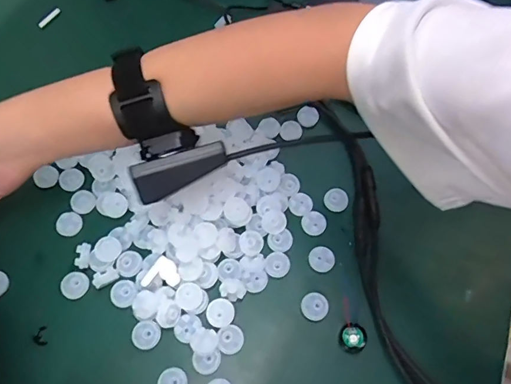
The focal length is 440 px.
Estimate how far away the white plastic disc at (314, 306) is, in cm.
35.3
